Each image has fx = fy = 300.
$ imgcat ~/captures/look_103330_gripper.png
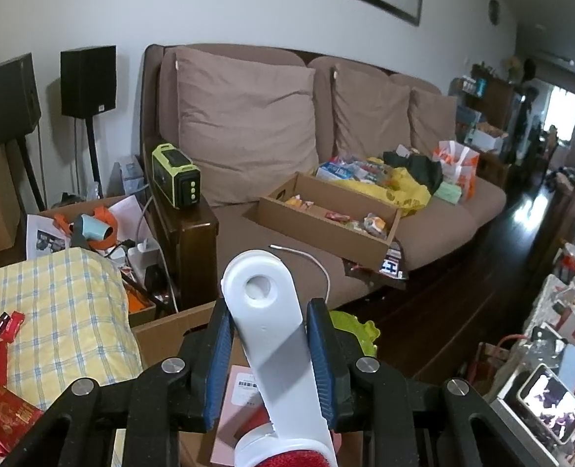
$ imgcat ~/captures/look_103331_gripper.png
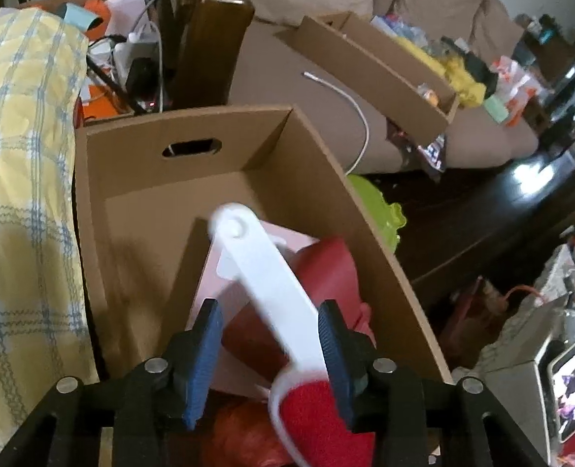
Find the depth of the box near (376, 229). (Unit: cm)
27.4 cm
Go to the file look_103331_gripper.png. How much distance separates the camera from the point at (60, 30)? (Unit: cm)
16.5 cm
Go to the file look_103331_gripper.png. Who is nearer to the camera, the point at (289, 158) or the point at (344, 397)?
the point at (344, 397)
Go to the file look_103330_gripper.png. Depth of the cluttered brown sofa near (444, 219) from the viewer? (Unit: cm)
110.1 cm
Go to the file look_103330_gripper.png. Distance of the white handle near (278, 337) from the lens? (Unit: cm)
10.9 cm
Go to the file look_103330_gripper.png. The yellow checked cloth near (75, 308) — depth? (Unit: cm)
31.3 cm
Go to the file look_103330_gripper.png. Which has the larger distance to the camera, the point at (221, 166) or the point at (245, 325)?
the point at (221, 166)
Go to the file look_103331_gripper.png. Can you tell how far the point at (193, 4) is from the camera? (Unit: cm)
27.1 cm
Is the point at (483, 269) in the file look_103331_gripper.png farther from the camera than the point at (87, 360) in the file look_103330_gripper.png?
yes
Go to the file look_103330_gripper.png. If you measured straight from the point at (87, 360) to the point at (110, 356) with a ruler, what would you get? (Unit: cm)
2.9 cm
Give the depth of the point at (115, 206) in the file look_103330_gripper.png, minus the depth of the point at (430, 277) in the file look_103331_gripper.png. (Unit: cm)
-21.2 cm
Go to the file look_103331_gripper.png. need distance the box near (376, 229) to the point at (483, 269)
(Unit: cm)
120.6 cm
